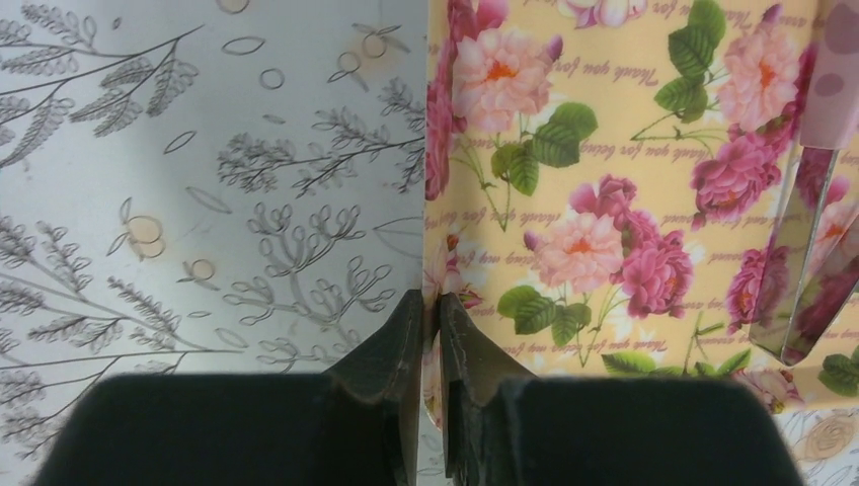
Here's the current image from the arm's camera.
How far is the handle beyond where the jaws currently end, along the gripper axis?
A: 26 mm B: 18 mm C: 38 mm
C: 38 mm
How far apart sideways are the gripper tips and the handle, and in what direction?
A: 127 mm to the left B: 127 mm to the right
B: 127 mm to the right
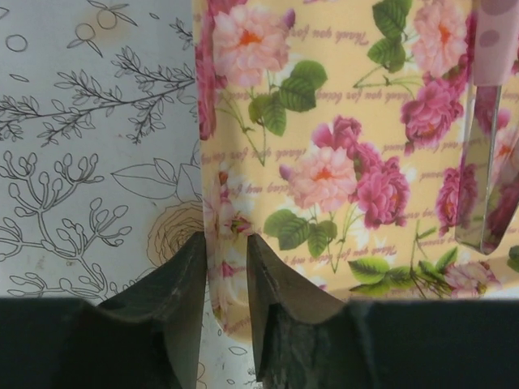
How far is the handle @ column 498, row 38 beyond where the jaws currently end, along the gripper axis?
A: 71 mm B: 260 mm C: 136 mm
A: 71 mm
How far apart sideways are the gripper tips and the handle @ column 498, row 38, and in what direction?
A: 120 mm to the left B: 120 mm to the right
B: 120 mm to the right
